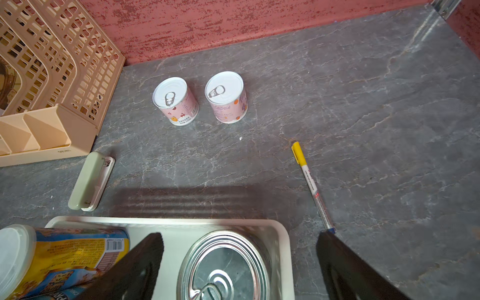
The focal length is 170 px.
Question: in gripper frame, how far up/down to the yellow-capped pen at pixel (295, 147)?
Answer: Down: 4.5 centimeters

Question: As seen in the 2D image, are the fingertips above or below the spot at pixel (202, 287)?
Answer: Above

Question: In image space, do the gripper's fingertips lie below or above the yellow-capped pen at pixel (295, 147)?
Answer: Below

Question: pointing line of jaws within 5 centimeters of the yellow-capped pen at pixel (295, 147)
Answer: Nope

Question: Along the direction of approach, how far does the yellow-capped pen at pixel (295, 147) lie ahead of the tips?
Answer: Roughly 20.3 centimeters

